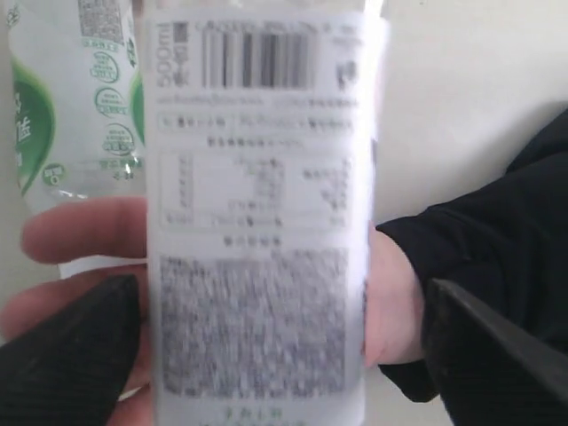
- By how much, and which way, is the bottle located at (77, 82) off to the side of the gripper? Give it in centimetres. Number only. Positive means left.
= +8.9
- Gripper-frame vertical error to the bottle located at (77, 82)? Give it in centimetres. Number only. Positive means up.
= +5.0
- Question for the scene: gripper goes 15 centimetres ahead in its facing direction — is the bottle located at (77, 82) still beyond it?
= no
